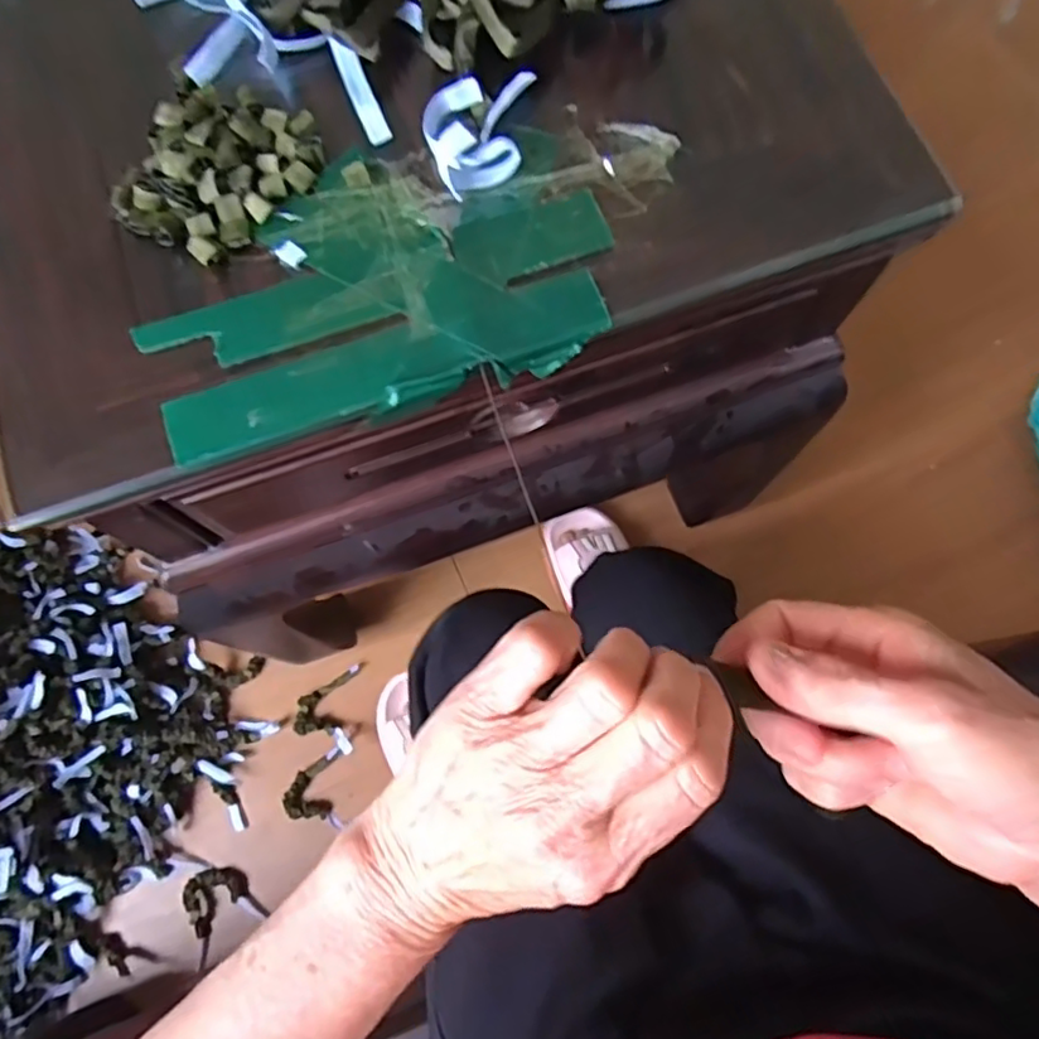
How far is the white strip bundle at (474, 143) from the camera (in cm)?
42.9
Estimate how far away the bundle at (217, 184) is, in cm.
42.3
